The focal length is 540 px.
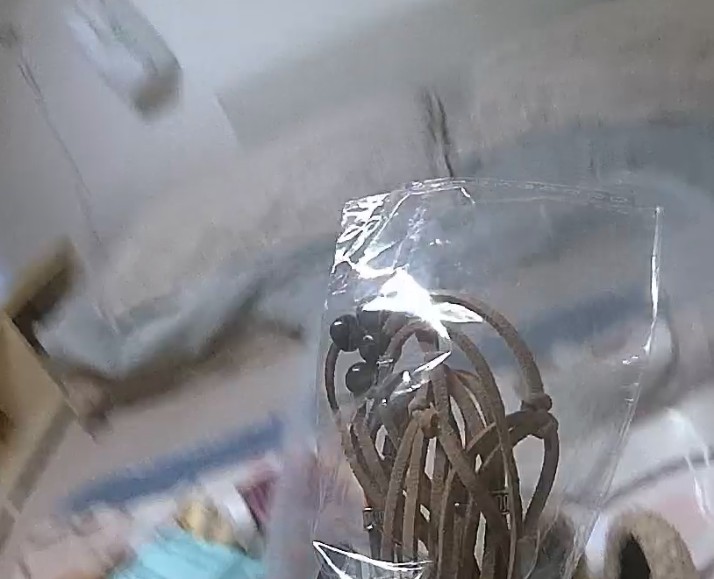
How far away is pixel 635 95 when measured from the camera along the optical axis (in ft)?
2.241

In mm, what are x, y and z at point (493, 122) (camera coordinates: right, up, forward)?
(192, 259, 773)

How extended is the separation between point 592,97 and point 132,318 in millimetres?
815

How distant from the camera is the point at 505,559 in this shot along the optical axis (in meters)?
0.074

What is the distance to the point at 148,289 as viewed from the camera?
90.2 centimetres

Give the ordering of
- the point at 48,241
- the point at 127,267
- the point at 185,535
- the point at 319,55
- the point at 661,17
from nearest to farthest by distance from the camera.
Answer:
the point at 185,535, the point at 661,17, the point at 127,267, the point at 319,55, the point at 48,241

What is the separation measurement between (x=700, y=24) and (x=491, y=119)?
0.385 m

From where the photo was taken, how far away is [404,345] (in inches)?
3.63

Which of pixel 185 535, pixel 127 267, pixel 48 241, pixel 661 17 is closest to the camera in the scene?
pixel 185 535

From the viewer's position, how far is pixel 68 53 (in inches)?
42.76

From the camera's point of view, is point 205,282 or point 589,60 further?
point 205,282

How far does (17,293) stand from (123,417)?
45.5 centimetres

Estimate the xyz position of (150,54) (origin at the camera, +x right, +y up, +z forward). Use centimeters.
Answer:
(-44.8, 52.3, 103.4)

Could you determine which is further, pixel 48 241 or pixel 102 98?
pixel 48 241

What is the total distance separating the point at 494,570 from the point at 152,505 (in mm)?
656

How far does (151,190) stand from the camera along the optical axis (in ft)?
4.106

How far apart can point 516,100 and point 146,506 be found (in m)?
0.767

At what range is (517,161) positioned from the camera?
2.396ft

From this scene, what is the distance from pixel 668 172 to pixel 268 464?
2.078ft

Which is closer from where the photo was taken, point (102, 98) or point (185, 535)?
point (185, 535)

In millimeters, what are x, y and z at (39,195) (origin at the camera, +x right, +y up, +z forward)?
(-840, 296, 1254)

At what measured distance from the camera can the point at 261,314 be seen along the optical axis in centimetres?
84.2

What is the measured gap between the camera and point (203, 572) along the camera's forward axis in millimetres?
386
